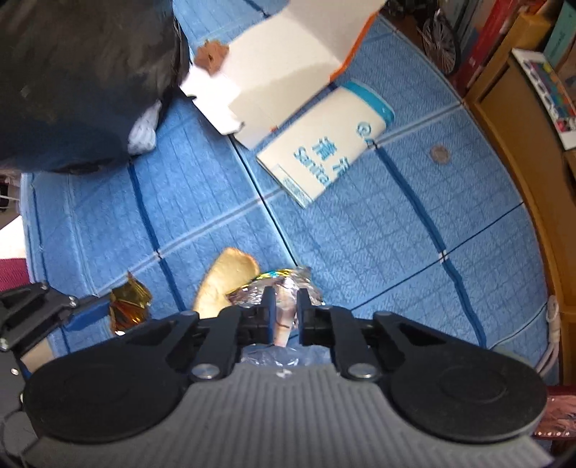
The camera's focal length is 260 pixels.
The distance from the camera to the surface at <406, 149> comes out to 206 mm.
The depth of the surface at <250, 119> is 207 mm.
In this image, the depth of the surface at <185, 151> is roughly 232 mm.
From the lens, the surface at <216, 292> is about 206 mm away.
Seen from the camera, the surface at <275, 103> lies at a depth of 205 mm.
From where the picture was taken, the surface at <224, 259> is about 203 mm away.
